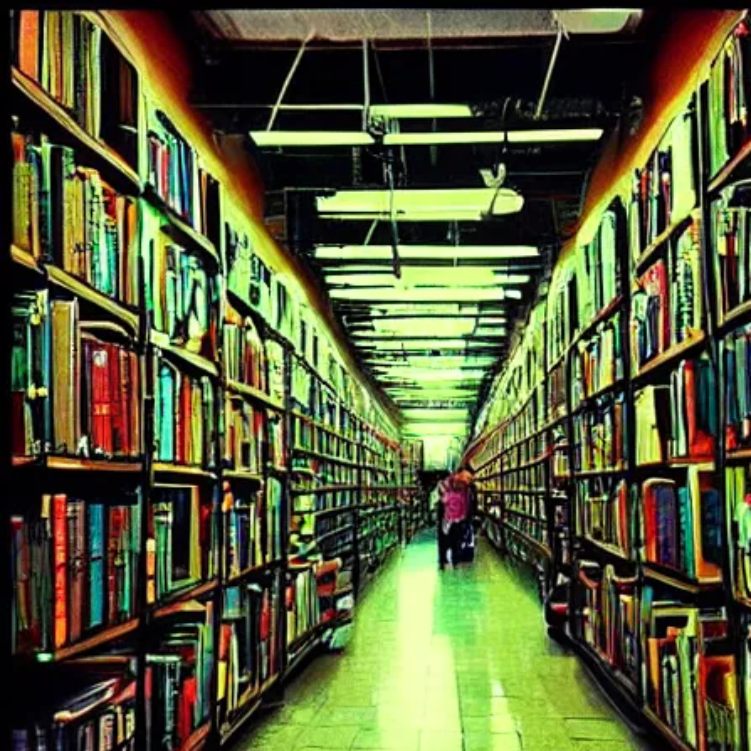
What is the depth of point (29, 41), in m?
1.81
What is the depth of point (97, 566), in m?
2.12
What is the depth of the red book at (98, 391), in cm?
216.2
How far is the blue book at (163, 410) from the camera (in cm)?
270.1
